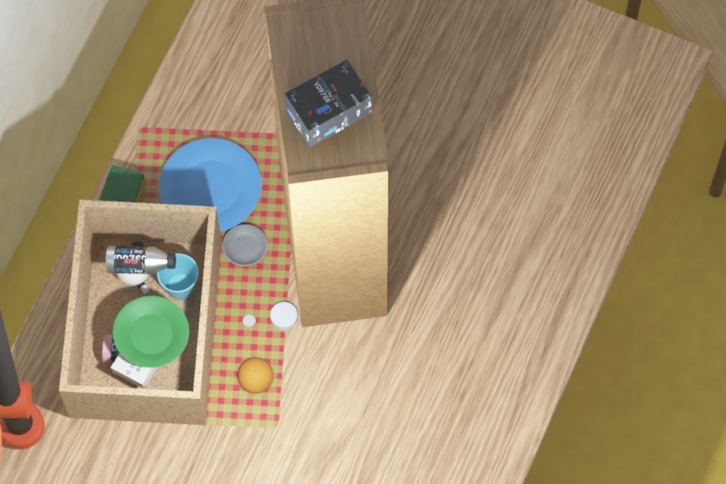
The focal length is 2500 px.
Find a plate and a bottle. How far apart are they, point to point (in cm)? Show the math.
Plate: pixel (212, 179), depth ≈ 492.9 cm
Bottle: pixel (138, 260), depth ≈ 473.4 cm
Gap across the image ≈ 20.5 cm
Depth gap = 492.9 - 473.4 = 19.5 cm
Total distance = √(gap across the image² + depth gap²) = √(20.5² + 19.5²) = 28.3 cm
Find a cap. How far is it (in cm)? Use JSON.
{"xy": [283, 316], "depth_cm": 481.1}
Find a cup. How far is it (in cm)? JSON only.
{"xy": [180, 277], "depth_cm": 485.2}
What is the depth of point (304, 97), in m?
4.124
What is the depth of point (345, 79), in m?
4.135
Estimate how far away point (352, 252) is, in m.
4.482
